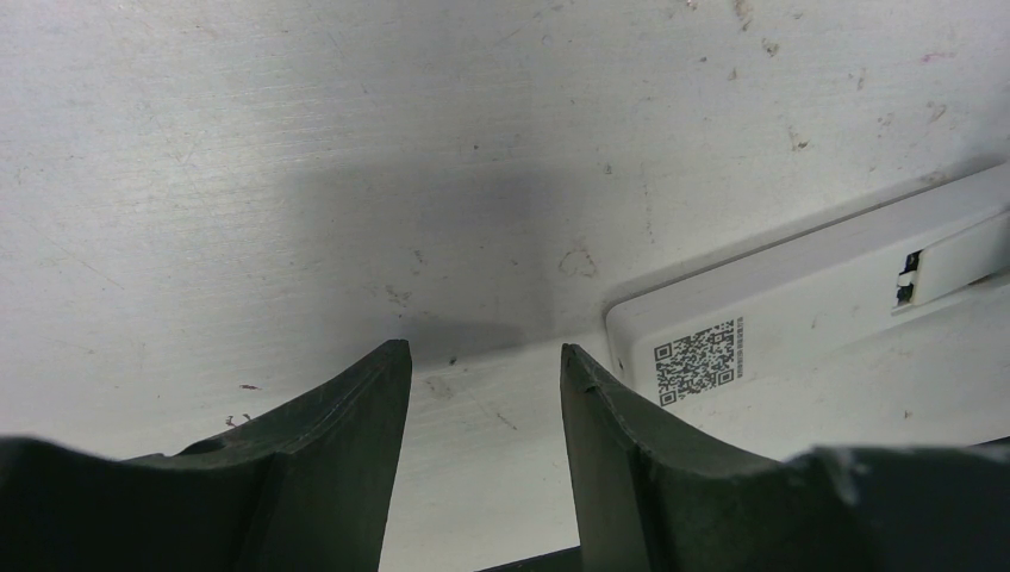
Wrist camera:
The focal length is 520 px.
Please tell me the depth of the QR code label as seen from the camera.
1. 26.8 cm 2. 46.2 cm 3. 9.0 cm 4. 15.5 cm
4
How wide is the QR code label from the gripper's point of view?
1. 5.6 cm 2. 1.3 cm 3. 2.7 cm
3
